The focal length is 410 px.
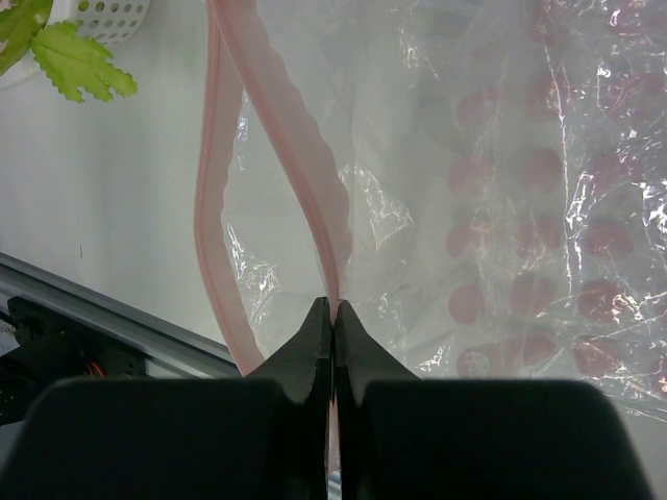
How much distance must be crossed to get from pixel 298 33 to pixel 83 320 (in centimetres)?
37.2

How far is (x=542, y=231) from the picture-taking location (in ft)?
0.81

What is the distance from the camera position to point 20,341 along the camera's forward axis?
48.5cm

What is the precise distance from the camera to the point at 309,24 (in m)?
0.25

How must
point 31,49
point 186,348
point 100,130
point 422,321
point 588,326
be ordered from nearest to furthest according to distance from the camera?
point 31,49 → point 588,326 → point 422,321 → point 100,130 → point 186,348

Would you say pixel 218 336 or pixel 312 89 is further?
pixel 218 336

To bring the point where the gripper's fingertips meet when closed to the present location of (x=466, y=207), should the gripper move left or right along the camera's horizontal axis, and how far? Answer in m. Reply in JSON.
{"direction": "right", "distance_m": 0.083}

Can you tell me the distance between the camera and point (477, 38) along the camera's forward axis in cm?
22.4

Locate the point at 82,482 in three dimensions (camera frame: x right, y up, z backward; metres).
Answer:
(-0.019, -0.017, -0.029)

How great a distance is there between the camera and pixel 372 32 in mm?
242

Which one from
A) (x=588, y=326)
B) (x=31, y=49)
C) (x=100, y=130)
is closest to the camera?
(x=31, y=49)

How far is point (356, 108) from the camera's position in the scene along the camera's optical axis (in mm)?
261

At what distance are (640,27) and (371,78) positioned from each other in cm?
13.8

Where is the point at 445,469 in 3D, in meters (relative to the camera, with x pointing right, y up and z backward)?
(0.008, -0.016, -0.030)

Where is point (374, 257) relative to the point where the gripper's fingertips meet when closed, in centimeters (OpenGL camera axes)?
(2.8, 1.7, -14.4)

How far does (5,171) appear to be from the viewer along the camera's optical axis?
1.351 ft

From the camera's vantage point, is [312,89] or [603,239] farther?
[312,89]

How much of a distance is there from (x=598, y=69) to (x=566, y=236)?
0.302 ft

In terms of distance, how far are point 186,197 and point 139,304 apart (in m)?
0.14

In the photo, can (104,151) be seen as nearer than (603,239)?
No

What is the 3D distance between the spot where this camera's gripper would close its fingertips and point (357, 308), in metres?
0.17

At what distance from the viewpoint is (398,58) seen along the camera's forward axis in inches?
9.53

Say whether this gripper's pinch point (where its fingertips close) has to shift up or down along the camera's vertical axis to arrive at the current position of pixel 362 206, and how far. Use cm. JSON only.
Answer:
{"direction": "up", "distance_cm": 5.2}

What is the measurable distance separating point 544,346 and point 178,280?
0.30 meters

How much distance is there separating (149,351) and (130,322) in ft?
0.12

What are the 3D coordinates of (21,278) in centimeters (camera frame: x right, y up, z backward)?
(-36.5, -2.8, -46.6)

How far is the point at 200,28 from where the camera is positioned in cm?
28.1
